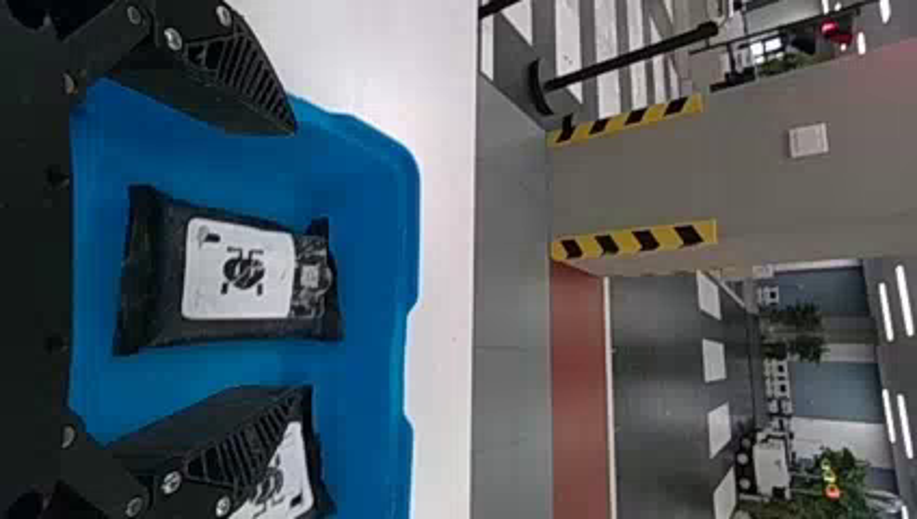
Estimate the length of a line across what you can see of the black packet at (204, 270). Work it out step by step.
Actual span ≈ 12.5 cm
Edges: (124, 270), (336, 270)
Apparent span = 336 - 124 = 212 px
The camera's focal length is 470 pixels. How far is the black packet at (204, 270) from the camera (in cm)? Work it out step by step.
Depth = focal length · actual span / apparent span = 470 · 12.5 / 212 = 27.7 cm
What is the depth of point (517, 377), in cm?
209.8
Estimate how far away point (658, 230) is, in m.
2.171
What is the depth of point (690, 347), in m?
5.458
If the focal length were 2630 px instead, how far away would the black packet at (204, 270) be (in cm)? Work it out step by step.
Depth = focal length · actual span / apparent span = 2630 · 12.5 / 212 = 155.1 cm
